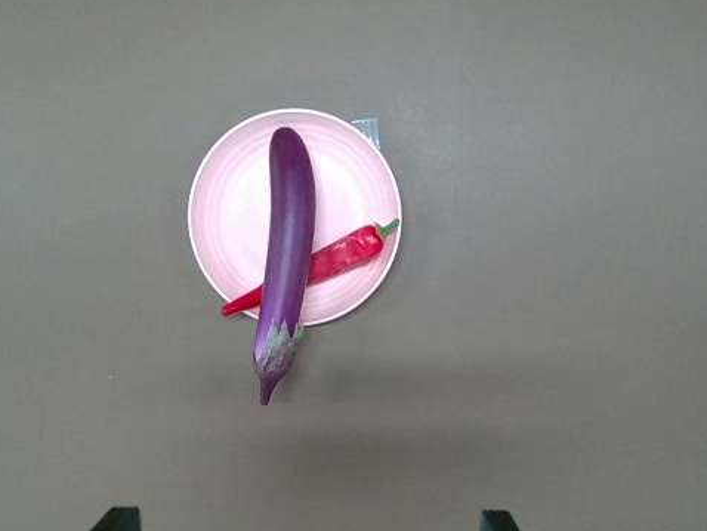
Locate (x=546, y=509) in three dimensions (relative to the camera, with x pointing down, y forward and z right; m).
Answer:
(0.238, 0.544, 0.188)

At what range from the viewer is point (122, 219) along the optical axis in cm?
55.9

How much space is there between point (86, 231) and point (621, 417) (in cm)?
54.9

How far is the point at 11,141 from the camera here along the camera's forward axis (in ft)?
1.845

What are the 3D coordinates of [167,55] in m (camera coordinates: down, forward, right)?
(-0.197, 0.551, -0.175)

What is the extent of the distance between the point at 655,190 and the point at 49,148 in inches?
22.65

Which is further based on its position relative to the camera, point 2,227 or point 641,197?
point 2,227

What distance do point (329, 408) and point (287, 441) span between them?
0.176 ft

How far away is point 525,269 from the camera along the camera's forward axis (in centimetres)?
54.0

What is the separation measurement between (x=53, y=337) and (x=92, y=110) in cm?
22.8

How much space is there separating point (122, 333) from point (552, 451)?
438mm

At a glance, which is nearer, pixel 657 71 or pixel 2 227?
pixel 657 71

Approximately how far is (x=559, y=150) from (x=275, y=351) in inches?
12.44

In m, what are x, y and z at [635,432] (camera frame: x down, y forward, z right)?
(0.160, 0.539, 0.270)

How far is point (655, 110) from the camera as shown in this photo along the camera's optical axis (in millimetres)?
528

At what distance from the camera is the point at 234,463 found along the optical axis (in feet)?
1.841

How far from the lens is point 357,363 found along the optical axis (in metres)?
0.553

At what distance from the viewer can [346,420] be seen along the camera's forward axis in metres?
0.554

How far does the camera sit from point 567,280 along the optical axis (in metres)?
0.538

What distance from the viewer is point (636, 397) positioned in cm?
53.8
